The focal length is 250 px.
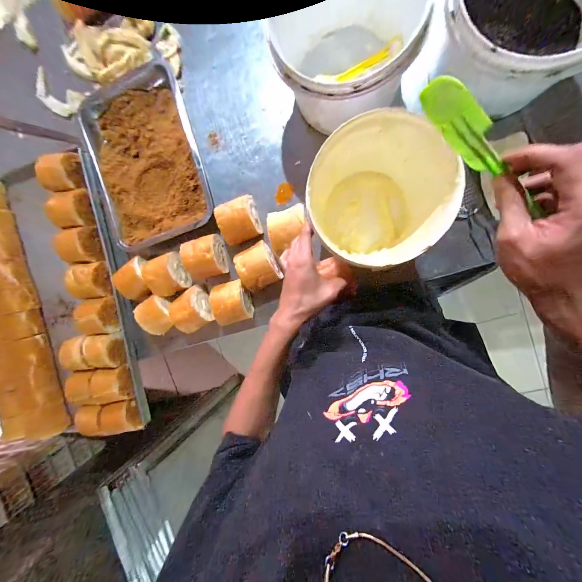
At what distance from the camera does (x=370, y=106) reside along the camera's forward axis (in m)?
0.40

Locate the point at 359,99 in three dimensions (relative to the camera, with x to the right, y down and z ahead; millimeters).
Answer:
(107, -298, 393)

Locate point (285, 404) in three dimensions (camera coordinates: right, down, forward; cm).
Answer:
(-0.7, 15.5, 34.4)

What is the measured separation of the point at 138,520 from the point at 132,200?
112.8 cm

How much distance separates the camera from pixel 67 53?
1.971 feet

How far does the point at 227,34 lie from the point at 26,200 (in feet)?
2.33

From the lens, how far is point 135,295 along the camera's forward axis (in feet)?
1.91

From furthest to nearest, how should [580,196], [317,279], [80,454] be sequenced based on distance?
1. [80,454]
2. [317,279]
3. [580,196]

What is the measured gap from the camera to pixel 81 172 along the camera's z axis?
59.9cm

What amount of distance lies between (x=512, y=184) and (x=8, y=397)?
43.64 inches

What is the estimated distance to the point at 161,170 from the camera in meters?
0.58

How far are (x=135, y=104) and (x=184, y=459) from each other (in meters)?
1.24

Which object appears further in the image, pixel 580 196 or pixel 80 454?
pixel 80 454

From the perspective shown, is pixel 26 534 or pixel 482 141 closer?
pixel 482 141

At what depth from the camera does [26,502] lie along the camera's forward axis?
42.92 inches

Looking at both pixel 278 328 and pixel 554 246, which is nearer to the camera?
pixel 554 246

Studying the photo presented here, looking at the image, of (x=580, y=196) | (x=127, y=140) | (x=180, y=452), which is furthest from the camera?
(x=180, y=452)

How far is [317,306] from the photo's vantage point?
360 mm

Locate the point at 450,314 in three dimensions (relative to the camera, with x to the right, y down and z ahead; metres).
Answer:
(0.883, 0.129, 1.393)

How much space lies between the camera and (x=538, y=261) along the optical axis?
209mm

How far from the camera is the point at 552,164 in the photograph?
19.3cm

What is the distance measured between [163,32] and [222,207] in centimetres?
41.3

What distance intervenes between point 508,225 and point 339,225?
313mm
